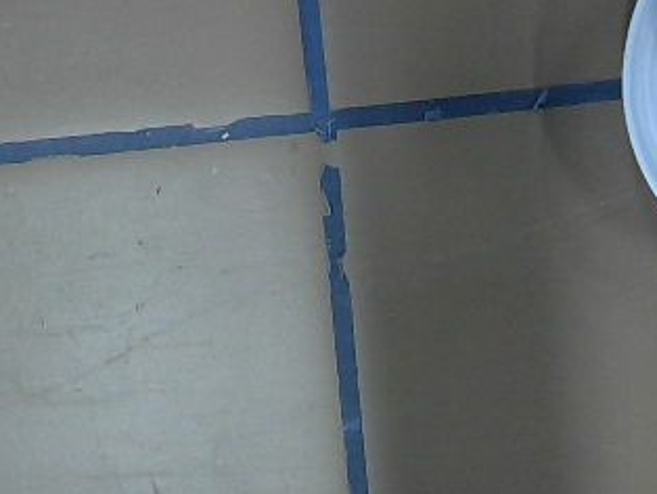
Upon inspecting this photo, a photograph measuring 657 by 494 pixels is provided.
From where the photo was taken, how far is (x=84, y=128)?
1.551ft

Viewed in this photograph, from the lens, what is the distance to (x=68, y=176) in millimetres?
477

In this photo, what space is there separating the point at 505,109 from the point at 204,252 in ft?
0.538

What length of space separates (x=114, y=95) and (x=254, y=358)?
150mm

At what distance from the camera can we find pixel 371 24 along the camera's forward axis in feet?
1.532

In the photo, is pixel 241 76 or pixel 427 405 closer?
pixel 241 76

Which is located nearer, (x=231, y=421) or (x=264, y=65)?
(x=264, y=65)

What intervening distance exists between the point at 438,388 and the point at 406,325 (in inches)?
1.46

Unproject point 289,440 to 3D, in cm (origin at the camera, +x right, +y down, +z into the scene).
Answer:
(-2.0, 10.1, 50.4)

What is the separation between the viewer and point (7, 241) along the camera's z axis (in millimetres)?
482

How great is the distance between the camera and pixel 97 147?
474mm

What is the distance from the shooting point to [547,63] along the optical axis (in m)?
0.473

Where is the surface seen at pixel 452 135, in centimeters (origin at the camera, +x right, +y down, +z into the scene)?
(6.1, -5.5, 47.8)

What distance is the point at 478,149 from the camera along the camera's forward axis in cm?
47.9

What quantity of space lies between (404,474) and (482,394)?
5.8cm

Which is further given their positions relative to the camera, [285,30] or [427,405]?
[427,405]

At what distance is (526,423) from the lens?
0.505m

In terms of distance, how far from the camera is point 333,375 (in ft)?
1.634

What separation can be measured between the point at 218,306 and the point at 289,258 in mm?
44

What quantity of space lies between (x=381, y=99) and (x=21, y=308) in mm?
211

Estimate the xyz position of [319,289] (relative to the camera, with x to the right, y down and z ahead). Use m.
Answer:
(-0.005, 0.022, 0.490)
